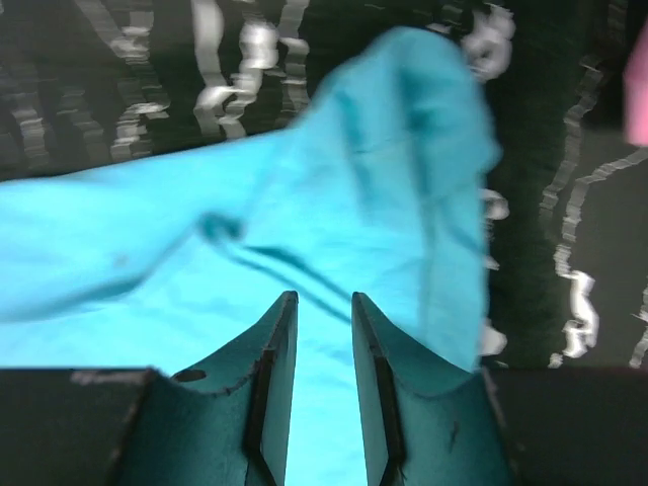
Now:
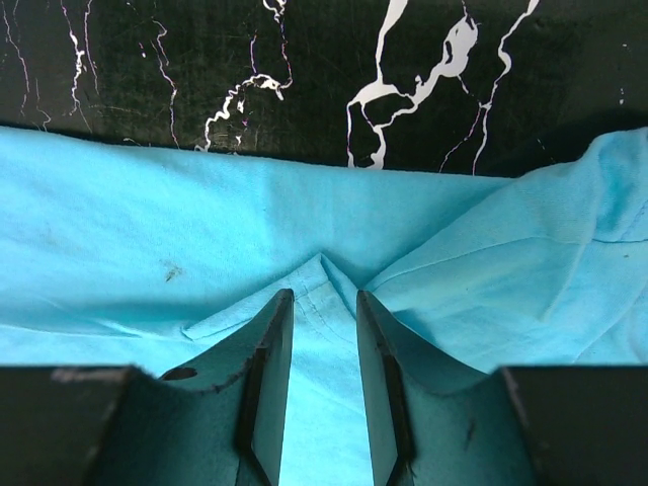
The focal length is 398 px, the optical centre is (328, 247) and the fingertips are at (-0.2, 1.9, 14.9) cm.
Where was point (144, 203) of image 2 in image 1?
[84, 214]
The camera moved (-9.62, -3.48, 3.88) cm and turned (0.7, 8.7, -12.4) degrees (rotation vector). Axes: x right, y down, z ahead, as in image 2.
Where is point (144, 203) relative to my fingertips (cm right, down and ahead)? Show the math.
In image 1: (84, 214)
Lens distortion: small
Corrected for the turn = (84, 214) rotated by (-0.7, -8.7, 12.4) degrees = (7, 151)
Parallax in x = 7 - 144 = -137 px
Pixels from centre = 7 - 328 = -321 px
Depth = (focal length × move right - pixels from centre × move ahead) / parallax = (398 × (-9.62) - (-321) × 3.88) / (-137) = (-3828.76 - (-1245.48)) / (-137) = -2583.28 / (-137) = 18.9 cm
Right of the camera = (x - centre x) × depth / focal length = (144 - 328) × 18.9 / 398 = -8.7 cm
Down from the camera = (y - centre y) × depth / focal length = (203 - 247) × 18.9 / 398 = -2.1 cm
From the fingertips = (right, down, depth) - fingertips = (-8.7, -2.1, 18.9) - (-0.2, 1.9, 14.9) = (-8.5, -4.0, 4.0) cm
Would the fingertips close on that exact spot? no
